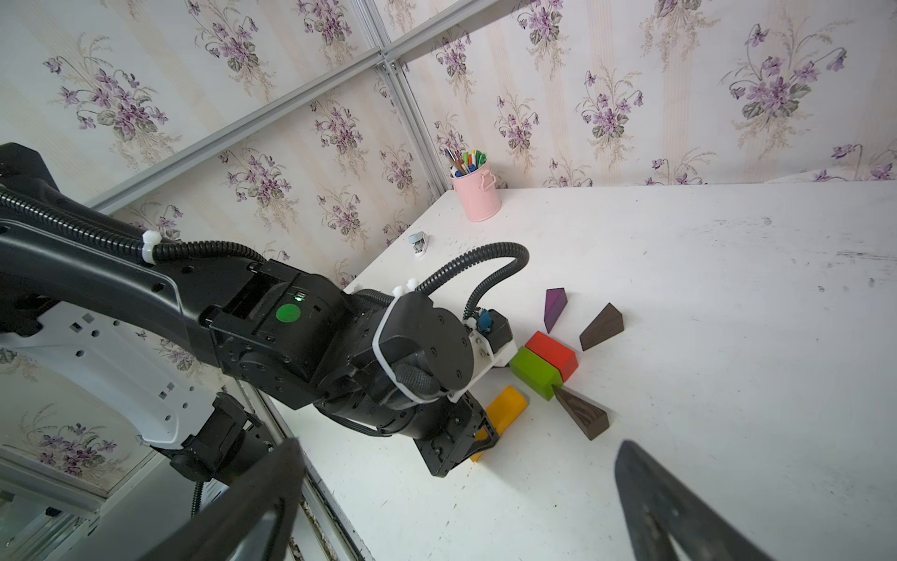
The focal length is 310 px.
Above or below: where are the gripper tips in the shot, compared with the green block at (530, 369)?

The gripper tips appear below the green block at (530, 369) in the shot.

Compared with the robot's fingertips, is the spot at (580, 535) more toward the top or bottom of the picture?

The spot at (580, 535) is closer to the bottom edge than the robot's fingertips.

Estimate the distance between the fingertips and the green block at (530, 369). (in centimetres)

31.9 cm from the fingertips.

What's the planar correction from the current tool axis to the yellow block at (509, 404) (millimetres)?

Shift 69 mm right and 214 mm down.

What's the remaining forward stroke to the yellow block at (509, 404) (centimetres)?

22.1 cm or so.

